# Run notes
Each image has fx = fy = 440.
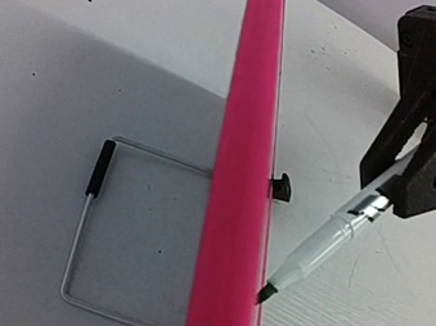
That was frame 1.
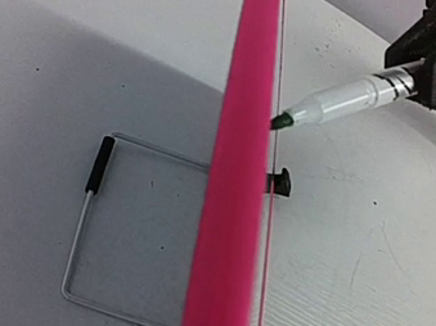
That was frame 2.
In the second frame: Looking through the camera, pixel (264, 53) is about 63 mm away.
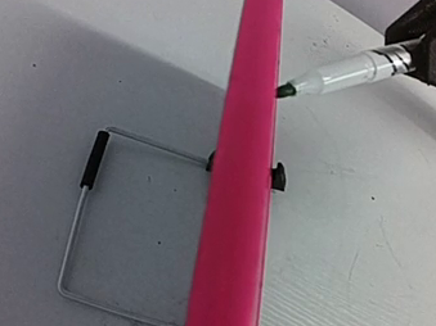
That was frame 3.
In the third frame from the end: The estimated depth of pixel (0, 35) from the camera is 414 mm.
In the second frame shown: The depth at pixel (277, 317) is 340 mm.
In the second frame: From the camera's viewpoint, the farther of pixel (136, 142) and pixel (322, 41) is pixel (322, 41).
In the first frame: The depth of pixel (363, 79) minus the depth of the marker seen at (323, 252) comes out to 480 mm.
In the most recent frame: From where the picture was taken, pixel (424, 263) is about 431 mm away.
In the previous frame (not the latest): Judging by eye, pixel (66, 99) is 391 mm from the camera.
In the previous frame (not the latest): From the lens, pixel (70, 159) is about 357 mm away.
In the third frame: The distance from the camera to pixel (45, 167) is 343 mm.
